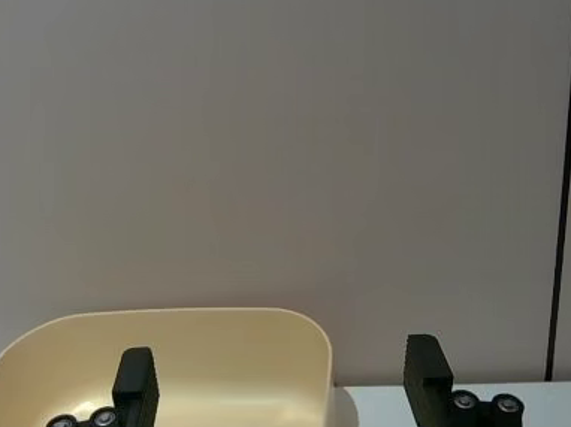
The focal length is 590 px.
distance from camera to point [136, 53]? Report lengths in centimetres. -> 32.2 cm
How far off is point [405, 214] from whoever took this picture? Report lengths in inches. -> 14.3 in
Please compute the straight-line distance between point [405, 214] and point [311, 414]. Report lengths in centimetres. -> 16.4 cm
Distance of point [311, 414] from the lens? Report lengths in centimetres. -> 41.9 cm
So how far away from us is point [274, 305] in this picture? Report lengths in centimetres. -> 41.7 cm
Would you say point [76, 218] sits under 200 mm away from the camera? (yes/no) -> No
